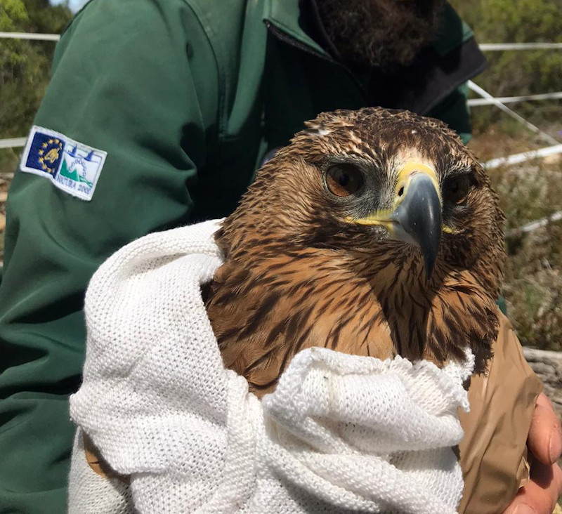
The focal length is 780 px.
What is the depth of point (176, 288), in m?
0.570
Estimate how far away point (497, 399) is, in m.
0.624
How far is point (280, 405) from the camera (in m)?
0.502
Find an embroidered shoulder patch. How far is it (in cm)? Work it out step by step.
Position in the image: (63, 161)
Edges: (27, 142), (97, 180)
Size in the image = sqrt((97 - 27)^2 + (180 - 142)^2) = 80 px
Actual size ≈ 6.8 cm
Depth = focal length * actual size / size in the image = 780 * 6.8 / 80 = 66.3 cm
